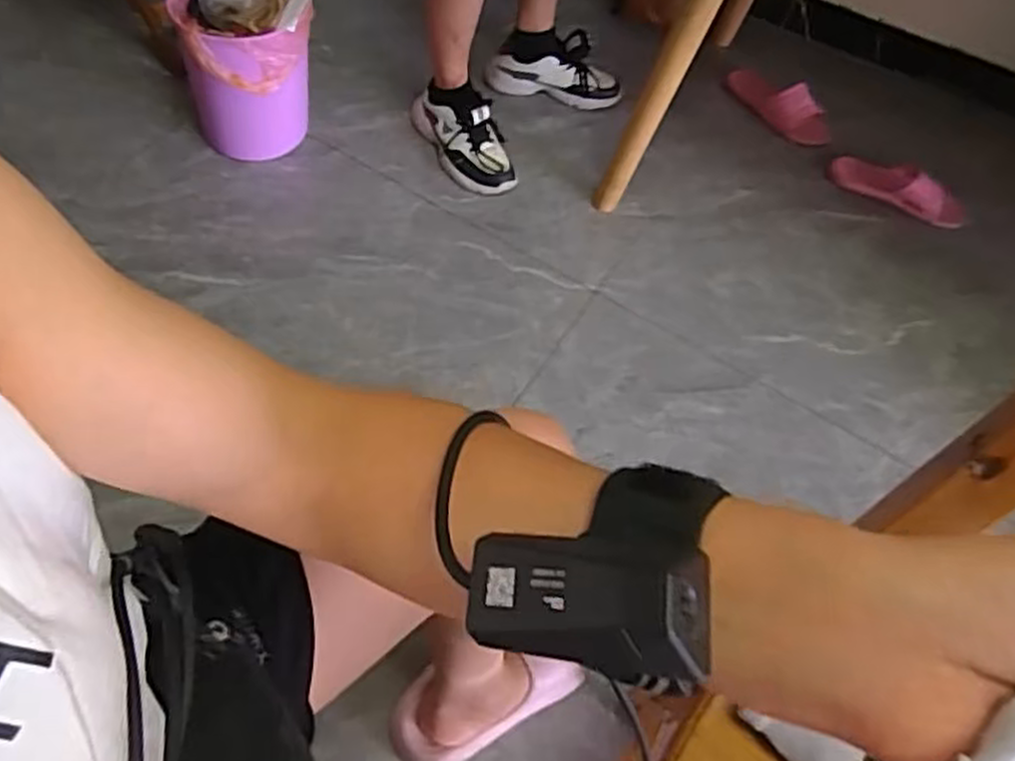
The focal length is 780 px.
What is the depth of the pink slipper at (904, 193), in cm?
141.0
